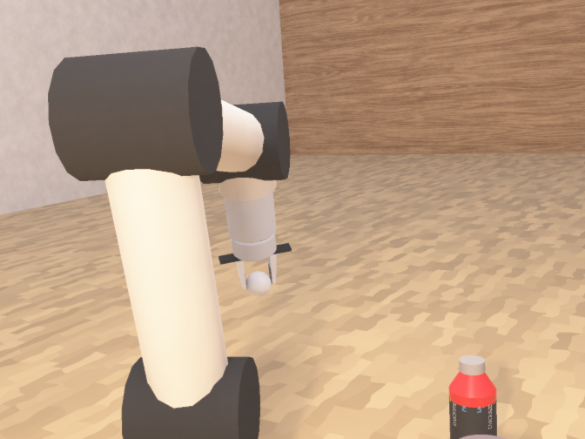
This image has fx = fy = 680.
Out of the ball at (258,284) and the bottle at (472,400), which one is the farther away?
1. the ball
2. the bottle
1
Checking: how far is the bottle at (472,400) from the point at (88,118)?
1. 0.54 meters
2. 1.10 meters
1
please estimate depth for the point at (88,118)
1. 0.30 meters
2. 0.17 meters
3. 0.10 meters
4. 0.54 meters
4
